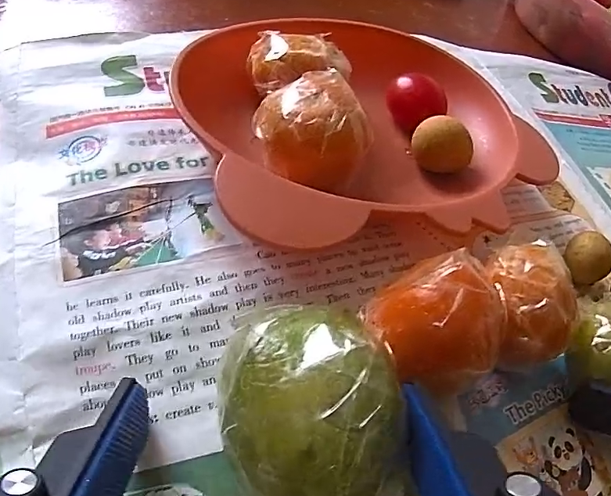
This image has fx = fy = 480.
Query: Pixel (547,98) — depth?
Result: 30.1 centimeters
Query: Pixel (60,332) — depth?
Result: 12.6 centimeters
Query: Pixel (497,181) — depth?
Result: 18.3 centimeters
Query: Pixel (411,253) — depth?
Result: 17.5 centimeters
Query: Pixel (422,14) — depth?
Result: 35.2 centimeters
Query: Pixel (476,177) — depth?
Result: 20.0 centimeters
